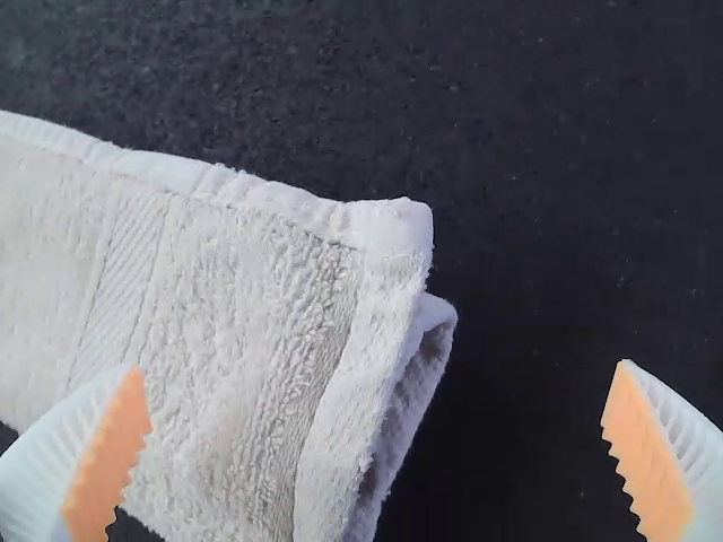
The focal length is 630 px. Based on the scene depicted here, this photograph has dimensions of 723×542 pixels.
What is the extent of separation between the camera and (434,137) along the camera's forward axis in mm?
159

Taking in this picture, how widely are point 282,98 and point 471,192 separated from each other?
61mm

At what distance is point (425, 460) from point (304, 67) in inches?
4.50

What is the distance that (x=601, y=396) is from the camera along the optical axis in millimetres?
142

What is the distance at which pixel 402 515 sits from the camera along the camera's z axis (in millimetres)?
151

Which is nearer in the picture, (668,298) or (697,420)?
(697,420)

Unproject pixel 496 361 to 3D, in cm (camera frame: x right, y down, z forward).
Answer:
(3.1, 1.9, 14.9)

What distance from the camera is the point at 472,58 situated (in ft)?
0.521

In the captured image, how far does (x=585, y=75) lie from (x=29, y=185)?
18.1 centimetres

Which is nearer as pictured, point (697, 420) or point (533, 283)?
point (697, 420)

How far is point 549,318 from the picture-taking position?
0.481 ft

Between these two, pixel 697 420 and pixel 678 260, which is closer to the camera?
pixel 697 420

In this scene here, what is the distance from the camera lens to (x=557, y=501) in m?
0.141

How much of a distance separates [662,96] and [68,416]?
0.163 meters

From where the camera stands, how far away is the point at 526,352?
147 millimetres

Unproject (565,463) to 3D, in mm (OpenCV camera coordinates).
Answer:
(48, 44, 141)

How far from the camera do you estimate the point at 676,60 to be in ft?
0.474

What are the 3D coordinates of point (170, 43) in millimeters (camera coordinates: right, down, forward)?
(-67, -81, 186)

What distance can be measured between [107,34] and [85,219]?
77mm

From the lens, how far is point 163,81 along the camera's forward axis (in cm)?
18.4

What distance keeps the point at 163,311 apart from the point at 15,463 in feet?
0.259
